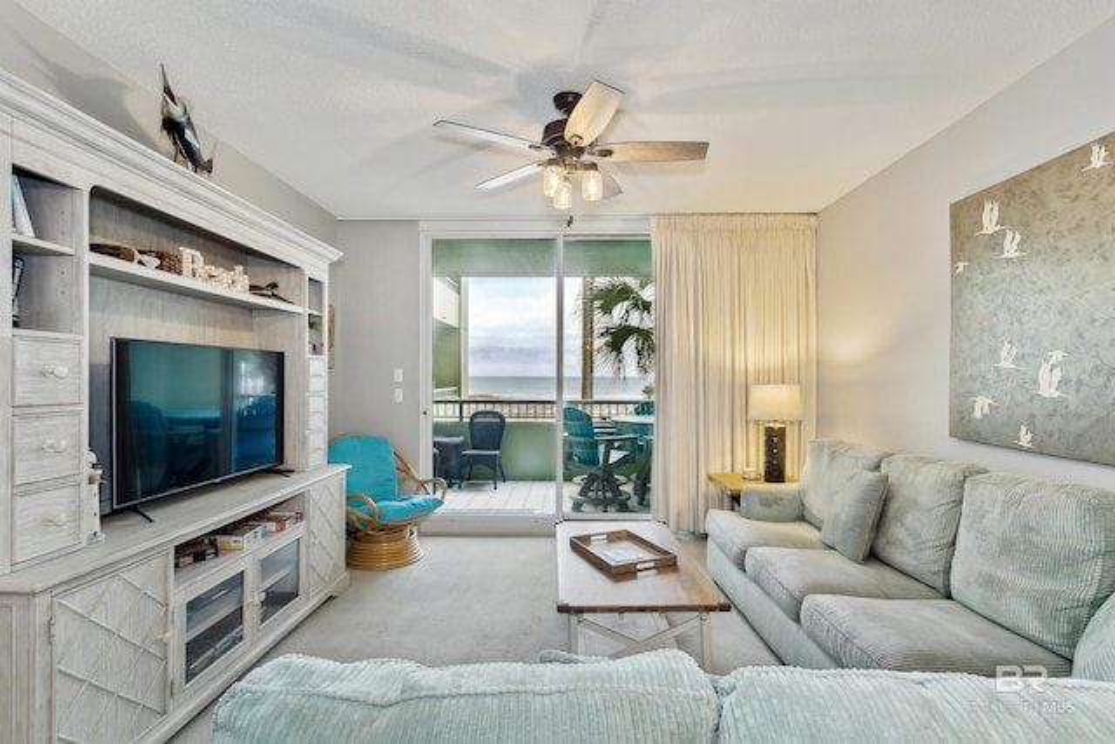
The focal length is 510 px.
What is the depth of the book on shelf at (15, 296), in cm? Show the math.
Endpoints: (18, 256), (17, 326)
Physical size ≈ 21.7 cm
Size in the image = √((18 - 17)² + (326 - 256)²) = 70 px
Distance = focal length × physical size / size in the image = 510 × 21.7 / 70 = 158.1 cm
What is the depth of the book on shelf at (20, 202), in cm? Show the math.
Endpoints: (12, 175), (31, 237)
Physical size ≈ 19.7 cm
Size in the image = √((31 - 12)² + (237 - 175)²) = 65 px
Distance = focal length × physical size / size in the image = 510 × 19.7 / 65 = 154.6 cm
